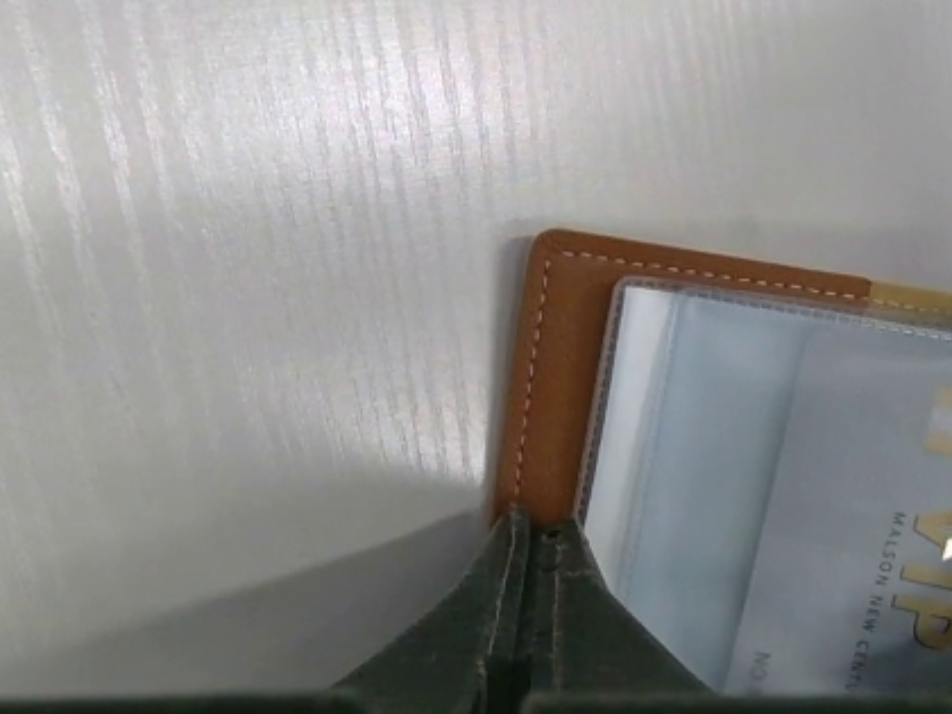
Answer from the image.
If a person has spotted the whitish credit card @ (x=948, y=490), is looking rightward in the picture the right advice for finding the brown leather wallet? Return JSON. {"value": "no"}
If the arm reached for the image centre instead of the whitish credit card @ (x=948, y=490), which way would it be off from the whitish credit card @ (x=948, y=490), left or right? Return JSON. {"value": "left"}
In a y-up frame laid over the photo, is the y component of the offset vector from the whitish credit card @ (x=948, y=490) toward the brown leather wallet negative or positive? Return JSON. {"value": "positive"}
